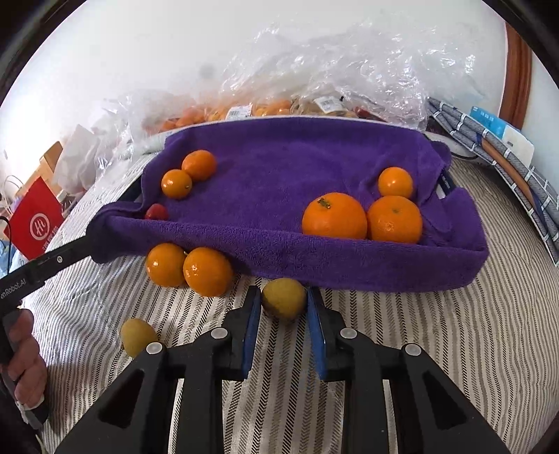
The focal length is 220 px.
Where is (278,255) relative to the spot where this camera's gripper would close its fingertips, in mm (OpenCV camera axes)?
(-4, -26, -5)

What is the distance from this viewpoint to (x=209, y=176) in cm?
22.4

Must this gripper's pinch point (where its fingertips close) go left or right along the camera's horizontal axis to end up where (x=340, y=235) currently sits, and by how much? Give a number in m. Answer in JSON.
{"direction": "right", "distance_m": 0.031}

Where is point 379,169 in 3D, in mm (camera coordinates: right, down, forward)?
(100, -71, 200)

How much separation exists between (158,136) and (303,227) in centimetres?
34.6

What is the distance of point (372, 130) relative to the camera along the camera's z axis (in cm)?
23.2

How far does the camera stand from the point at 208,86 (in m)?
0.358

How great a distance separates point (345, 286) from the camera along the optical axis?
0.423ft

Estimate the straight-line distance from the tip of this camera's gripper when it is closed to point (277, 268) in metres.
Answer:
0.019

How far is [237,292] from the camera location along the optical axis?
0.140 metres

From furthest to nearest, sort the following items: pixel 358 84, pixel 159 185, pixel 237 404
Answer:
pixel 358 84 → pixel 159 185 → pixel 237 404

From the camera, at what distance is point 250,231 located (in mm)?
124

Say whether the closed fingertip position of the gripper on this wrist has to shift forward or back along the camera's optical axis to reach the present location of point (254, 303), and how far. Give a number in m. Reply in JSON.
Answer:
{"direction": "back", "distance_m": 0.028}

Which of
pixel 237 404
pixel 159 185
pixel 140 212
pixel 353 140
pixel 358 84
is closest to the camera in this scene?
pixel 237 404

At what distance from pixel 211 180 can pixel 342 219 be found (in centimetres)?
16.3

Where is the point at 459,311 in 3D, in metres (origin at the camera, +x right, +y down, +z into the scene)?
(0.124, 0.052, 0.107)

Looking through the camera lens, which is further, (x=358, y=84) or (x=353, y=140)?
(x=358, y=84)

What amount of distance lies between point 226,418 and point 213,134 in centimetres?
32.0

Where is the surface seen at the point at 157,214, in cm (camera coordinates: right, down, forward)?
(-11.6, -2.2, 17.3)

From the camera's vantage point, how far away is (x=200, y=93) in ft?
1.216

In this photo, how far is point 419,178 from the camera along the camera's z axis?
183 mm

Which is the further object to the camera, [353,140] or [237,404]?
[353,140]

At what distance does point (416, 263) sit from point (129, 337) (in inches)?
6.97

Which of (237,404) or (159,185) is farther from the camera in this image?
(159,185)

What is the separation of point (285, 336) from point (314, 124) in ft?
0.809

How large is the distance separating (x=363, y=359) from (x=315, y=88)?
0.374 metres

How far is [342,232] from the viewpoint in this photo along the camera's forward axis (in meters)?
0.120
